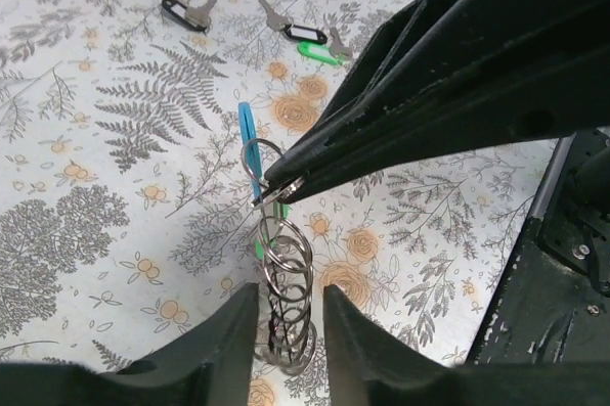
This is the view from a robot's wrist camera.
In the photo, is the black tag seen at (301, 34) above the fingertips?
yes
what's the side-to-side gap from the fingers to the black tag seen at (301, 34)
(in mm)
right: 8 millimetres
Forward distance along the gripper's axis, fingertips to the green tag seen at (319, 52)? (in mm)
333 millimetres
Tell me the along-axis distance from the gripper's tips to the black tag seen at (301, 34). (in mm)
350 millimetres
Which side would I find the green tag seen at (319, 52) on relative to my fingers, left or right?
right
